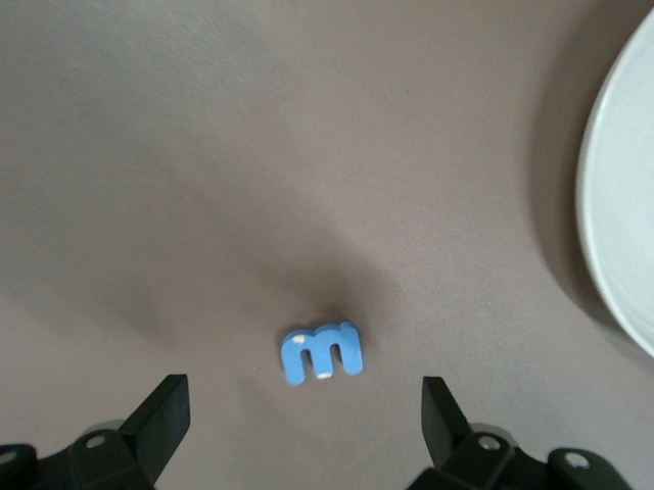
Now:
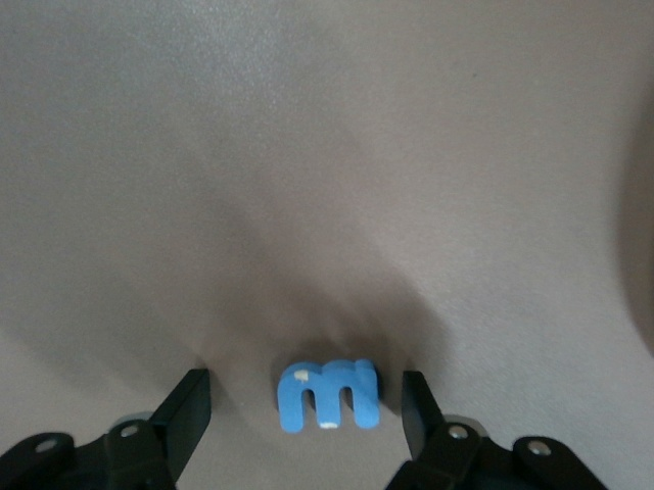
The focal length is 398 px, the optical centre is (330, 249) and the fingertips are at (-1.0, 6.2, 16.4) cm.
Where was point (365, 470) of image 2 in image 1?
[357, 409]
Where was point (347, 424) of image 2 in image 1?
[339, 373]
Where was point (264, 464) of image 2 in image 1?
[277, 414]
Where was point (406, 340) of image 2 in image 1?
[378, 303]
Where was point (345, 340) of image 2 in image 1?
[330, 308]
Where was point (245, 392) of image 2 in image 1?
[255, 358]
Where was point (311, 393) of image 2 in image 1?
[308, 352]
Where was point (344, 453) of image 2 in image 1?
[339, 397]
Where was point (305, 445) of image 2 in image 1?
[307, 394]
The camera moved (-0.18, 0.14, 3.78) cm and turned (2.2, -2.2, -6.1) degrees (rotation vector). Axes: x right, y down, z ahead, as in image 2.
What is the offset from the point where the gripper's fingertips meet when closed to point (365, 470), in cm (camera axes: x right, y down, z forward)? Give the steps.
In image 1: (357, 409)
Lens distortion: small
Corrected for the turn = (357, 409) rotated by (-2.2, 2.2, 6.1) degrees = (355, 430)
Shift in y = 430 - 470 = -40 px
Pixels from centre = 430 - 249 = 181 px
Depth = (focal length * move down - pixels from centre * move ahead) / shift = (398 * 0.14 - 181 * 3.78) / (-40) = (55.72 - 684.18) / (-40) = -628.46 / (-40) = 15.7 cm
Right of the camera = (x - centre x) * depth / focal length = (365 - 330) * 15.7 / 398 = 1.4 cm
Down from the camera = (y - centre y) * depth / focal length = (470 - 249) * 15.7 / 398 = 8.7 cm
From the fingertips = (right, down, depth) - fingertips = (1.4, 8.7, 15.7) - (-1.0, 6.2, 16.4) = (2.4, 2.5, -0.7) cm
Would the fingertips close on that exact spot? no
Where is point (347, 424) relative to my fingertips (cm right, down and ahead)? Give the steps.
In image 1: (339, 373)
Lens distortion: small
Corrected for the turn = (339, 373) rotated by (-2.2, 2.2, 6.1) degrees = (340, 391)
Shift in y = 391 - 424 = -33 px
Pixels from centre = 391 - 249 = 142 px
Depth = (focal length * move down - pixels from centre * move ahead) / shift = (398 * 0.14 - 142 * 3.78) / (-33) = (55.72 - 536.76) / (-33) = -481.04 / (-33) = 14.6 cm
Right of the camera = (x - centre x) * depth / focal length = (347 - 330) * 14.6 / 398 = 0.6 cm
Down from the camera = (y - centre y) * depth / focal length = (424 - 249) * 14.6 / 398 = 6.4 cm
From the fingertips = (right, down, depth) - fingertips = (0.6, 6.4, 14.6) - (-1.0, 6.2, 16.4) = (1.6, 0.2, -1.8) cm
Would the fingertips close on that exact spot? yes
